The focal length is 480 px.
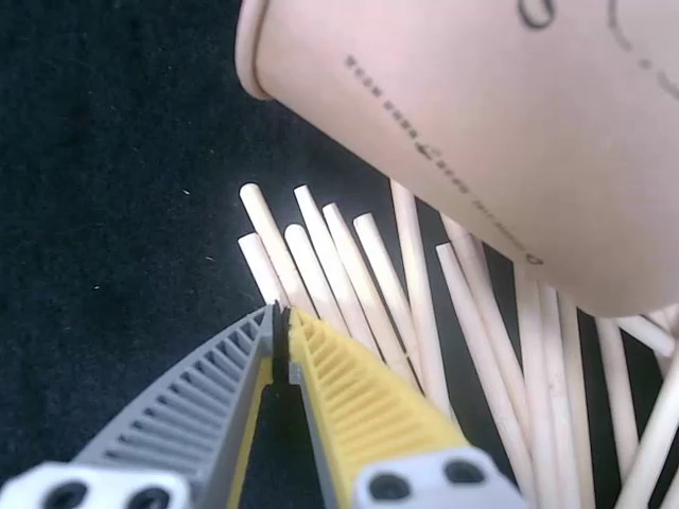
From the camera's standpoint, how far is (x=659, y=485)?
13.2cm

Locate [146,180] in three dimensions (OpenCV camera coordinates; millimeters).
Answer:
(-50, -19, 135)

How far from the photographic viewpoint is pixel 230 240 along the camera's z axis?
0.134 metres

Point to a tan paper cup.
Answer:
[457,127]

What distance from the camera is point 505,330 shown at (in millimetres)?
134

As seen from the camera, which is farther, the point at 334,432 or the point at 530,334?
the point at 530,334

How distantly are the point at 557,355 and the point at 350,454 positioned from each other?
77mm

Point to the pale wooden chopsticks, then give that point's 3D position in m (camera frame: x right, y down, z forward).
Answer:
(340, 249), at (0.004, 0.001, 0.134)

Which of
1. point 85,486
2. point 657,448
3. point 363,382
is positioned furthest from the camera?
point 657,448

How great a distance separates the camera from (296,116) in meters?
0.137

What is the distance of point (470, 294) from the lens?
134mm

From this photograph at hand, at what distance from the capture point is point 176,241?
0.439ft

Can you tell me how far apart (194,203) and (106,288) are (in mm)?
34

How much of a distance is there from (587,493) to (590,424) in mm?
18

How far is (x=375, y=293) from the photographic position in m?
0.134

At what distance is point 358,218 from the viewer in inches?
5.30

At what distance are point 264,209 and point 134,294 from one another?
0.140 ft

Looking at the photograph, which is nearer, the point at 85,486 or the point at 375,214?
the point at 85,486

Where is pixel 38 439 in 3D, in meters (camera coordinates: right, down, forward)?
(-0.079, 0.053, 0.132)
